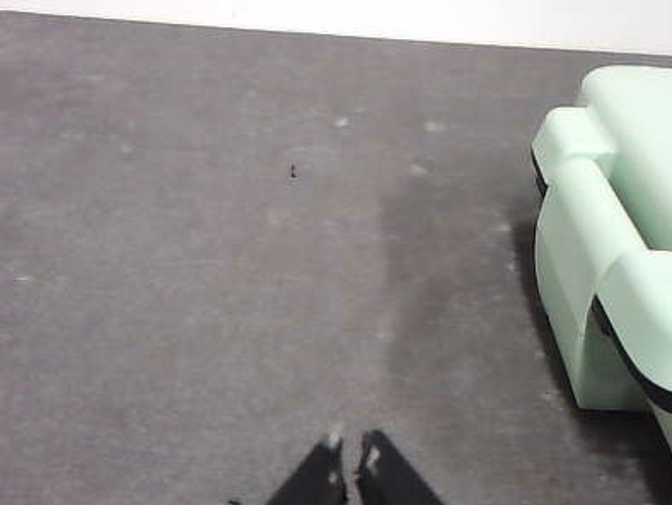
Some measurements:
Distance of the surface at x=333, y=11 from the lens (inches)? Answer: 27.3 inches
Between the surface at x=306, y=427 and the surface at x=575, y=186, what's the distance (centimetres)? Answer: 14.3 centimetres
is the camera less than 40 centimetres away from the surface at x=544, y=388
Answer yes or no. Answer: Yes
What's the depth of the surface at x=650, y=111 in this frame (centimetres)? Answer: 33.5 centimetres
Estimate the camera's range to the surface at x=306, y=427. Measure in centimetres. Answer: 28.8 centimetres
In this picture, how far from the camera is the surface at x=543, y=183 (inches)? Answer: 13.6 inches
